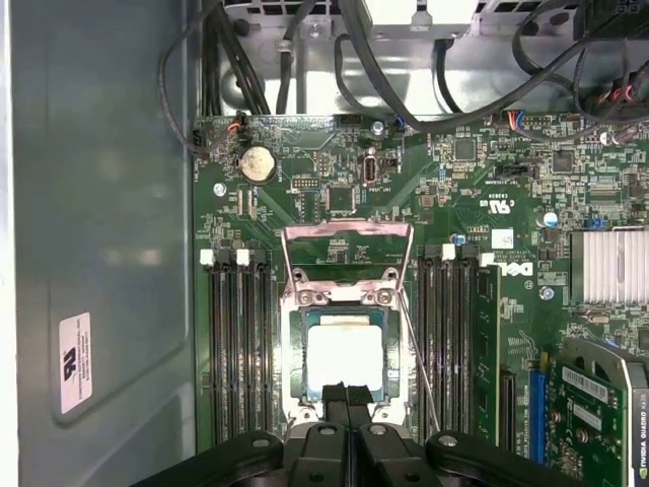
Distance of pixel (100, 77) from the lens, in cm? It's 15.2 centimetres away.
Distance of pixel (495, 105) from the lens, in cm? It's 22.9 centimetres away.
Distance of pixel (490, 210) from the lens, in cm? It's 24.0 centimetres away.
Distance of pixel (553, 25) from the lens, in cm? It's 25.2 centimetres away.
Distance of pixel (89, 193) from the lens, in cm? It's 14.4 centimetres away.
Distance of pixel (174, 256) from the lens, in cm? It's 22.3 centimetres away.
